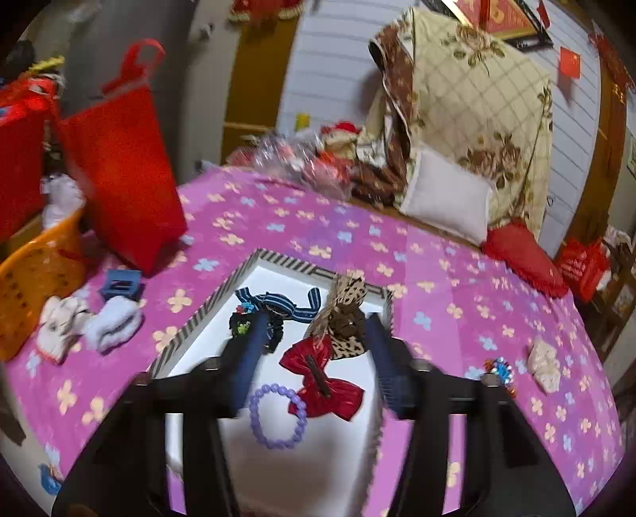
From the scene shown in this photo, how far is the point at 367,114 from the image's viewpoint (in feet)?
3.25

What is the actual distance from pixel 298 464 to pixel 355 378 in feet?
0.41

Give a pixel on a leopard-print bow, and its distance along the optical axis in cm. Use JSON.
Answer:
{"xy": [346, 317], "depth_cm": 31.3}

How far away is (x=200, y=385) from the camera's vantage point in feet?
0.21

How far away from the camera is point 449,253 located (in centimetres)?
61.9

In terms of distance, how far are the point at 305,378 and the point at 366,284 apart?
17.7cm

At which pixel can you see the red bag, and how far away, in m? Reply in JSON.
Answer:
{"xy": [123, 191], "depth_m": 0.225}

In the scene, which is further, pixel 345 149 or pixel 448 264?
pixel 345 149

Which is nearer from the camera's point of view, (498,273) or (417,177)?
(498,273)

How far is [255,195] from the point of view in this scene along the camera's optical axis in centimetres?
63.8

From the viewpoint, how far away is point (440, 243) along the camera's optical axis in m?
0.66

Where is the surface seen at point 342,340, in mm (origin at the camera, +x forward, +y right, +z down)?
(306, 36, 104)

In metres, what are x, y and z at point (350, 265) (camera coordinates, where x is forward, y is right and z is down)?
(0.468, 0.069, 0.010)

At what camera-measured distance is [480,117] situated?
0.74 m

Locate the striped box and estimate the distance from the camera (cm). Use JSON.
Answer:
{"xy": [223, 294], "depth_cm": 30.9}

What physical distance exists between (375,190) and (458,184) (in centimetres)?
39.4

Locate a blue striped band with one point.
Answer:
(278,302)

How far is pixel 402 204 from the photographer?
905 mm

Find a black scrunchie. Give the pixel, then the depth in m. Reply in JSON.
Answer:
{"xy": [276, 329], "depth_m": 0.288}

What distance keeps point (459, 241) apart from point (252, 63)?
132.2 centimetres

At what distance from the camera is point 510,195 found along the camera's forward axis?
2.724 ft

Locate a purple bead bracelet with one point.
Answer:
(278, 414)
